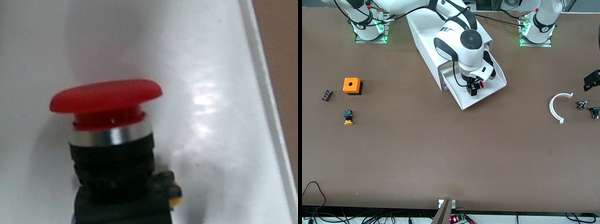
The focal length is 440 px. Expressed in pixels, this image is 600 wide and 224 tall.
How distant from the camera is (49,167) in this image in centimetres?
17.3

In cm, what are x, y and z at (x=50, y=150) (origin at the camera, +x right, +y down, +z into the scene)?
(-3.9, 1.5, 17.2)

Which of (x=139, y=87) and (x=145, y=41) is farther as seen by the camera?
(x=145, y=41)

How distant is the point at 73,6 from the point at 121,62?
0.093ft

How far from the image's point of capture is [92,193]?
0.490 feet

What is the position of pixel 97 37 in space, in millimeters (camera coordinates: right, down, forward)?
(-20, -29, 169)

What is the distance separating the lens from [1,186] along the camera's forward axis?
0.566 feet

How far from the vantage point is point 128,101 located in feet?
0.472

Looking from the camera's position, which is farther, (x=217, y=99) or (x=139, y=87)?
(x=217, y=99)

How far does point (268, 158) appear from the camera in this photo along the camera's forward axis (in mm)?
175

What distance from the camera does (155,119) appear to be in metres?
0.172

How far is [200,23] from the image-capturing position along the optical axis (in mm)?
169

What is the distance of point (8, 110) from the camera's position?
0.557 feet

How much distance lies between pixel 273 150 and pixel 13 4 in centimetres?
11.5

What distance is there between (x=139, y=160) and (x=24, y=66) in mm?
60

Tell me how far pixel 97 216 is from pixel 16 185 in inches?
1.77

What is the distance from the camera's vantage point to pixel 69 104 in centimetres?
14.4

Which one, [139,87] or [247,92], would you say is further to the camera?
[247,92]

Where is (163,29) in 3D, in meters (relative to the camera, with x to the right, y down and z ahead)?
(0.005, -0.032, 0.169)

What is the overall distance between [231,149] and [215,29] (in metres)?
0.046

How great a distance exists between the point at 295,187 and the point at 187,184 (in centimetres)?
17.7
